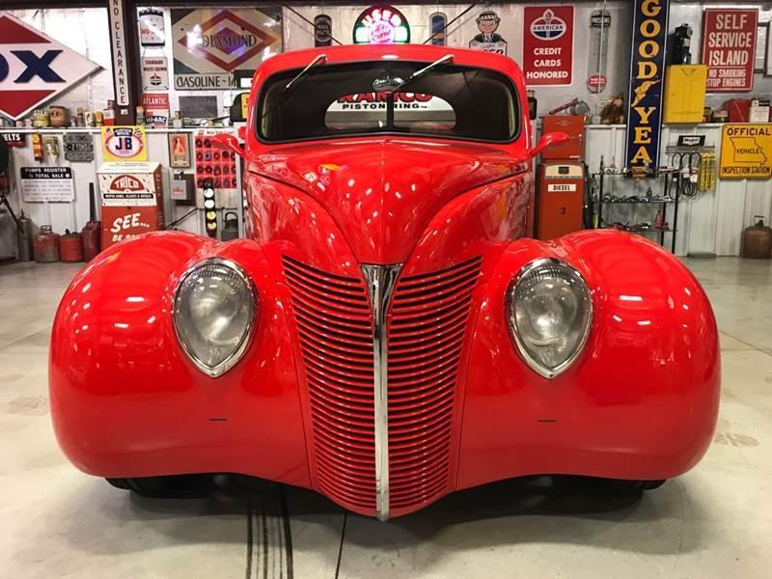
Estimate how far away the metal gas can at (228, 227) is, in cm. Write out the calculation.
Edges: (229, 210), (229, 240)
True size ≈ 38.6 cm
Size in pixels = 240 − 210 = 30 px
Focal length ≈ 620 px
Distance = focal length × true size / size in pixels = 620 × 38.6 / 30 = 797.7 cm
